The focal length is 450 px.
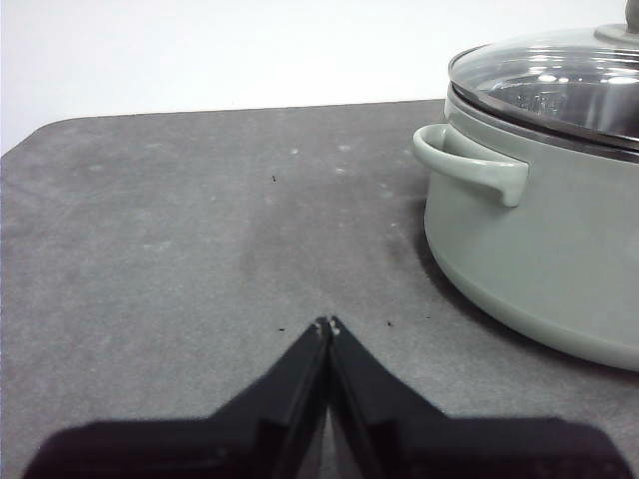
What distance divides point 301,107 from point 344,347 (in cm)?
68.4

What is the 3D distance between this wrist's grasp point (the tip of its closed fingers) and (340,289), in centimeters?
20.5

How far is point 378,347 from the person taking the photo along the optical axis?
28.9 cm

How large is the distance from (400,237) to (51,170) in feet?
1.384

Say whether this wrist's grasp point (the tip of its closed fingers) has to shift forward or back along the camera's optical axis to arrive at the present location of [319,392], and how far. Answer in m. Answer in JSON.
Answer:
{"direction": "back", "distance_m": 0.025}

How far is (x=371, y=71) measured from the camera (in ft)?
2.468

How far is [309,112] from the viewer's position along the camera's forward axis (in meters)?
0.721

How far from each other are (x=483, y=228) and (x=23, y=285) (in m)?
0.336

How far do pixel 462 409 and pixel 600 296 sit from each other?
3.64 inches

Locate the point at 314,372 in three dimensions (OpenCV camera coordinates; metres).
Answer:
(-0.003, 0.029, 0.098)

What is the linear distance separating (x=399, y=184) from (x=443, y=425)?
44.6 cm

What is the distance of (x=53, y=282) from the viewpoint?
13.83 inches

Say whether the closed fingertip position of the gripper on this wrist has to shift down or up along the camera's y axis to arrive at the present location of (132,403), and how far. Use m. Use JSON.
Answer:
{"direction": "down", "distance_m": 0.065}

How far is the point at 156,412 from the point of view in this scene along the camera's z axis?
25.0 centimetres

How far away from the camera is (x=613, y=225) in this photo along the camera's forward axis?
0.695 feet

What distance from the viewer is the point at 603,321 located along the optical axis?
0.234 metres

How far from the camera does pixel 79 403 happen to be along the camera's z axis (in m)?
0.256

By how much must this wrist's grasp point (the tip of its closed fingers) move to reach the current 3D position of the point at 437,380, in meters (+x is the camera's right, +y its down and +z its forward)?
(0.065, 0.056, 0.133)

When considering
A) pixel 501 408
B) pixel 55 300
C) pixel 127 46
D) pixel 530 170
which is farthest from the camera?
pixel 127 46

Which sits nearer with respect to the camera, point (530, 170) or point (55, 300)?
point (530, 170)

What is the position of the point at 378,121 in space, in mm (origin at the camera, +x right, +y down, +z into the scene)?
(77, -176, 671)

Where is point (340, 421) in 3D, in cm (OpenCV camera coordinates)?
(0.3, 3.9, 9.8)

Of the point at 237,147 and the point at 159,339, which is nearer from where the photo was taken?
the point at 159,339

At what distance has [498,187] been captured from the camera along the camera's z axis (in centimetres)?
23.4

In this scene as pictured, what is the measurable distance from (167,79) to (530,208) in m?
0.642

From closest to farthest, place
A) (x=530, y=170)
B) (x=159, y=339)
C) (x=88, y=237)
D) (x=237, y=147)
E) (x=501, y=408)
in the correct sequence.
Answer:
(x=530, y=170), (x=501, y=408), (x=159, y=339), (x=88, y=237), (x=237, y=147)

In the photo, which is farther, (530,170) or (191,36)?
(191,36)
